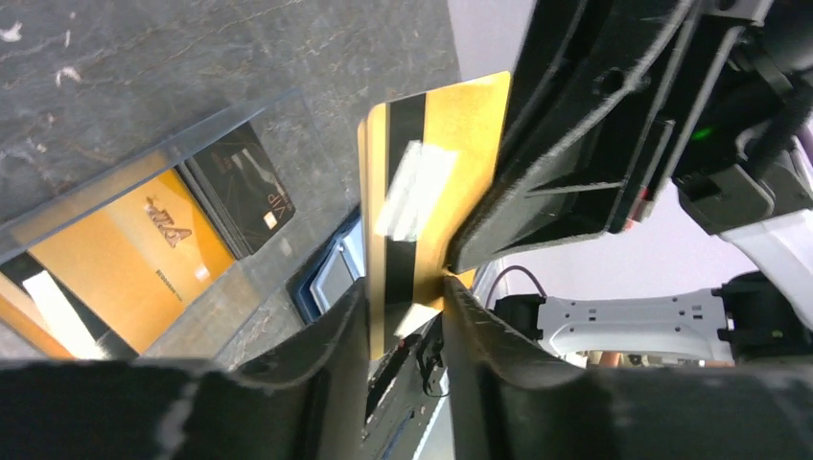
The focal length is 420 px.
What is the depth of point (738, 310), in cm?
41.1
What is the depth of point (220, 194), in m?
0.27
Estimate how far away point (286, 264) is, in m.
0.34
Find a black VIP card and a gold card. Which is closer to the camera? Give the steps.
Black VIP card: at (243, 198), depth ≈ 28.2 cm
Gold card: at (430, 133), depth ≈ 10.9 cm
Compare the depths: 10.9 < 28.2
Closer: gold card
